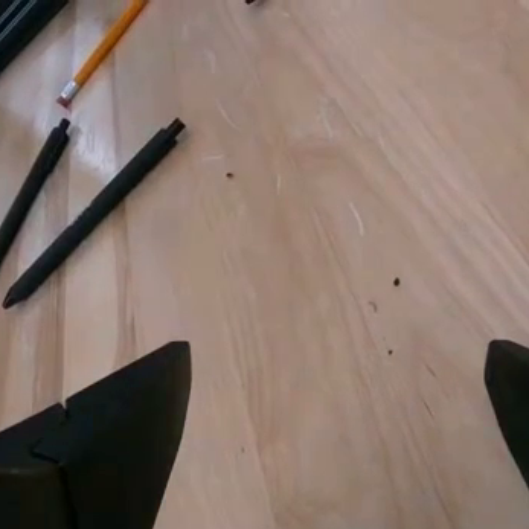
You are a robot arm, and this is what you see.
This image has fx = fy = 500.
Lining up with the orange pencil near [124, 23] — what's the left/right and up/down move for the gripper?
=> Left: 136 millimetres, then up: 105 millimetres
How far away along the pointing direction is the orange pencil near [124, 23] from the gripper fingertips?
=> ~316 millimetres
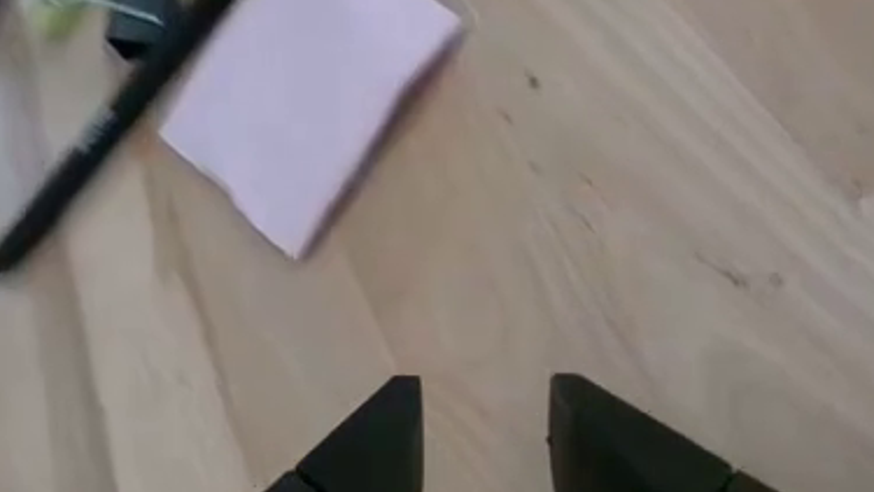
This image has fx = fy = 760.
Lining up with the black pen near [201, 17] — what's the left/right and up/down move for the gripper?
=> Left: 78 millimetres, then up: 49 millimetres
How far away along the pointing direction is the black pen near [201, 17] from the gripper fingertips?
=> ~160 millimetres
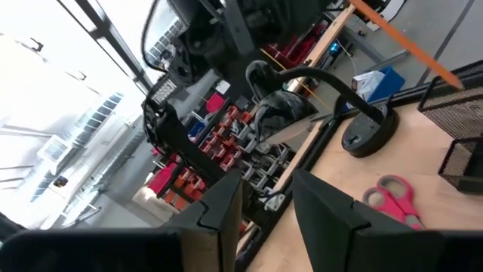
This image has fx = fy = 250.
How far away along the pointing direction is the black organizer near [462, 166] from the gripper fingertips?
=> ~164 millimetres
